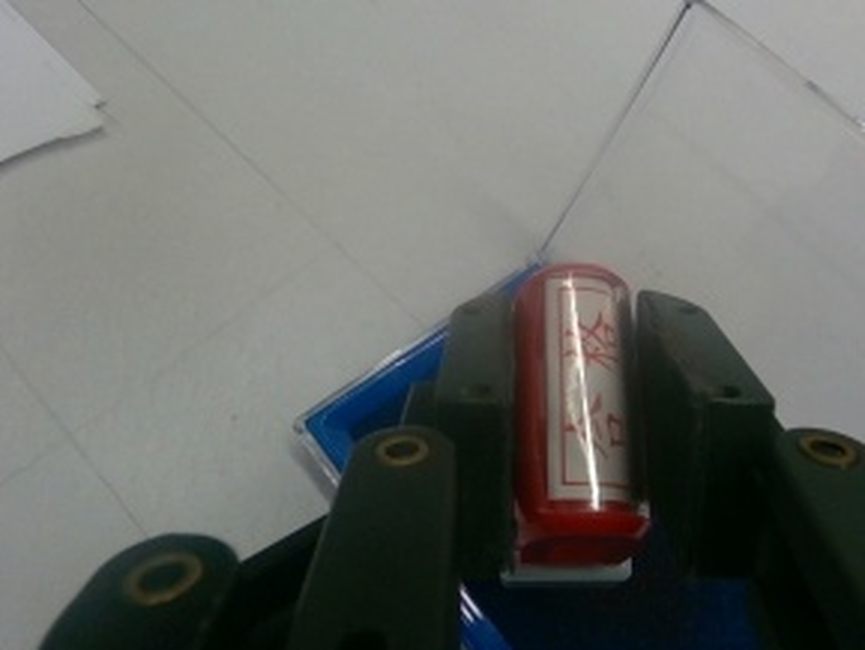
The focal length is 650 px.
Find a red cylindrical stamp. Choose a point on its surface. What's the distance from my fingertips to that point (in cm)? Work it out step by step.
Where the fingertips would meet: pixel (568, 348), depth ≈ 11.2 cm
Red cylindrical stamp: pixel (582, 519), depth ≈ 8.5 cm
Ahead = object depth - fingertip depth = 8.5 - 11.2 = -2.7 cm
Right of the fingertips ≈ 0.0 cm
Down from the fingertips ≈ 2.1 cm
Straight-line distance = √(ahead² + right² + down²) = √((-2.7)² + 0.0² + 2.1²) = 3.4 cm
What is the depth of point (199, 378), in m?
0.187
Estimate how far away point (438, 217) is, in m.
0.221
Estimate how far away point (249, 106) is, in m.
0.235
